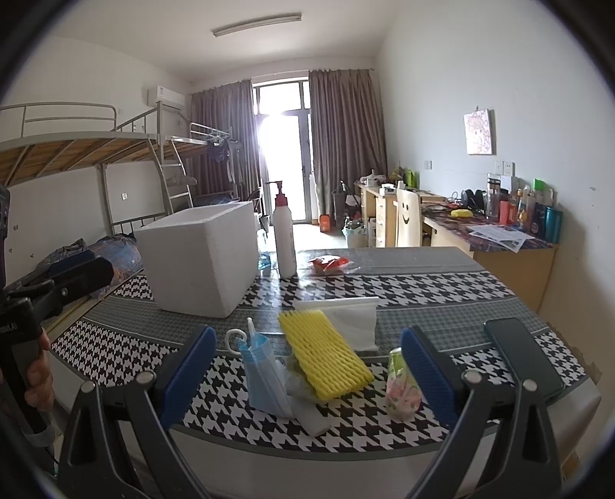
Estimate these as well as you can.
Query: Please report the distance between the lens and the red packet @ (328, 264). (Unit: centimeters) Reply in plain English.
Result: The estimated depth of the red packet @ (328, 264) from the camera is 46.9 cm.
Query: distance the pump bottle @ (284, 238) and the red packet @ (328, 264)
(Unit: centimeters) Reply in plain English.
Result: The direct distance between the pump bottle @ (284, 238) and the red packet @ (328, 264) works out to 10.3 cm.
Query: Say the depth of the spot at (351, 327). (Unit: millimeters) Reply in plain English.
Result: The estimated depth of the spot at (351, 327) from the camera is 284 mm.
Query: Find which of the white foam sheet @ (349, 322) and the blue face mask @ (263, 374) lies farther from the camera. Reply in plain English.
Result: As for the white foam sheet @ (349, 322) and the blue face mask @ (263, 374), the farther away is the white foam sheet.
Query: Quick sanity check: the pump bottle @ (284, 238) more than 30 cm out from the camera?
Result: Yes.
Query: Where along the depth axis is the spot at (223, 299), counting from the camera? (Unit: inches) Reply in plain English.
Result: Seen from the camera, the spot at (223, 299) lies at a depth of 13.3 in.
